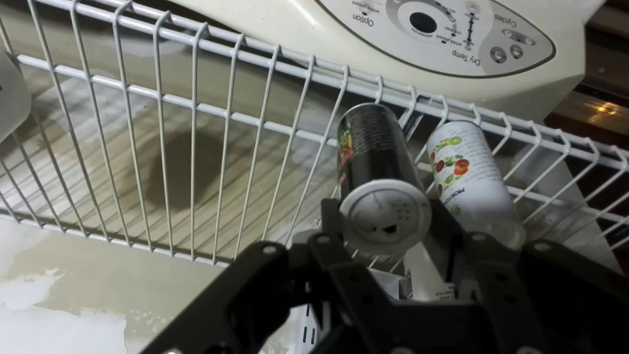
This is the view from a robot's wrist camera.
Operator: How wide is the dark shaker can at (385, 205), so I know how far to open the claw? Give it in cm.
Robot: It's about 3.5 cm across.
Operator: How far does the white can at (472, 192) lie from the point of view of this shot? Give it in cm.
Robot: Its depth is about 21.0 cm.
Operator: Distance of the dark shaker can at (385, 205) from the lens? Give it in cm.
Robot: 15.2 cm or so.
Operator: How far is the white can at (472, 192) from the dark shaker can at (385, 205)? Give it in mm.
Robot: Roughly 85 mm in a straight line.
